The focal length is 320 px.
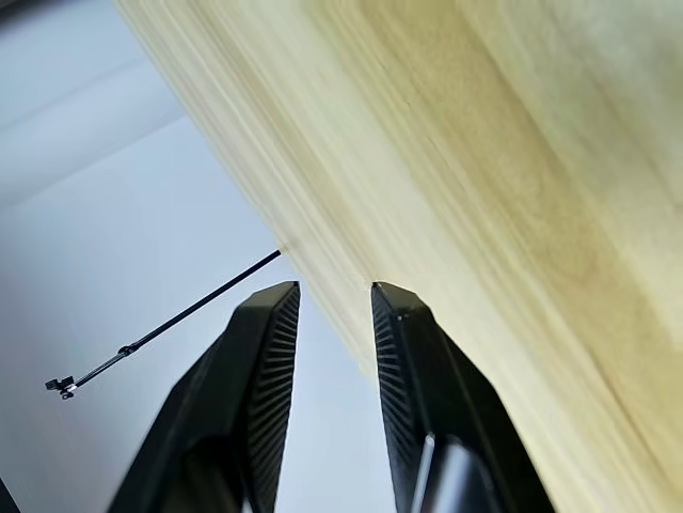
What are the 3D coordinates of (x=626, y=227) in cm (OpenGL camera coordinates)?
(6.5, 1.1, -7.4)

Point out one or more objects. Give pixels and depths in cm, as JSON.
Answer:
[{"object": "tabletop", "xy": [512, 161], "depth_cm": 9.0}]

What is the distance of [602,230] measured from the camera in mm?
79

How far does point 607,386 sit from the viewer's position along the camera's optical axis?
105 mm

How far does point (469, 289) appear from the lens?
143mm

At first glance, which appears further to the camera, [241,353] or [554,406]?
[554,406]

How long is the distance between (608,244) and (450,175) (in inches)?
2.07

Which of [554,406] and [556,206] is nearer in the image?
[556,206]

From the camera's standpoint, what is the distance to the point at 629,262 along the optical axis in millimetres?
78

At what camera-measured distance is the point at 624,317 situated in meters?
0.087

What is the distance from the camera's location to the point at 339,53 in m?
0.131

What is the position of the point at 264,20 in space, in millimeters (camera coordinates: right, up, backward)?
(-43, 135, -172)

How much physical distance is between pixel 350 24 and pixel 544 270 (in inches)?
4.28

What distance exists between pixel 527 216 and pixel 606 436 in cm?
9.1

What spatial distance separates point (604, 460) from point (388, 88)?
6.49 inches

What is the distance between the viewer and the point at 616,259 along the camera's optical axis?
80 millimetres

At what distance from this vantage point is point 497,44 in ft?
0.249

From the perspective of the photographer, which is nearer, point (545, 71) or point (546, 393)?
point (545, 71)
